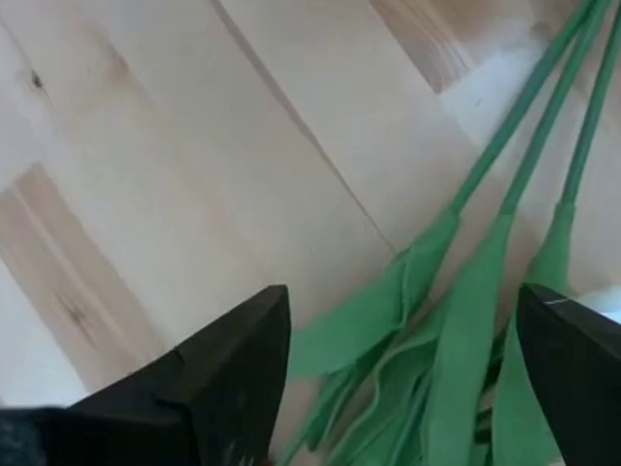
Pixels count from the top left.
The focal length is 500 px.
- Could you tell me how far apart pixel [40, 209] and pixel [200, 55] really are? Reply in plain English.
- A string stretched from pixel [40, 209] to pixel [200, 55] would measure 0.089m.
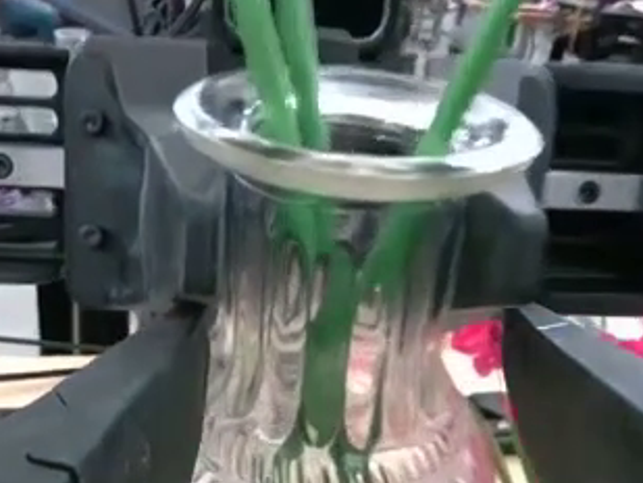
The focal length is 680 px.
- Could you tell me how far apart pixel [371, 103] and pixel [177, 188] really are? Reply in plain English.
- A string stretched from pixel [371, 103] to pixel [177, 188] would measure 0.033m.
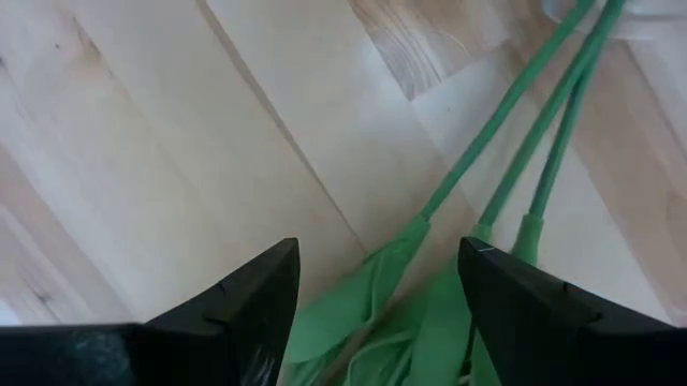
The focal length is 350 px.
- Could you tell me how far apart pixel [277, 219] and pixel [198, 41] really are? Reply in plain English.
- A string stretched from pixel [277, 219] to pixel [198, 41] would measure 0.071m.
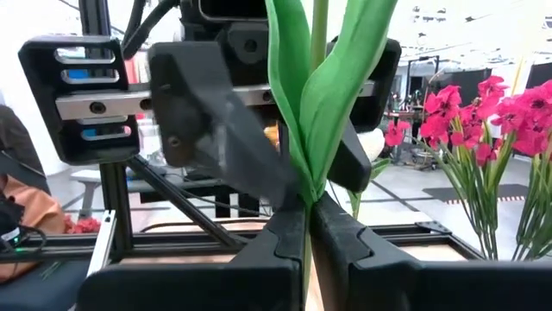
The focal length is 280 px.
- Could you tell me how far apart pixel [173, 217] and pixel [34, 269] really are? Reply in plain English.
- A string stretched from pixel [173, 217] to pixel [34, 269] would measure 0.682m.
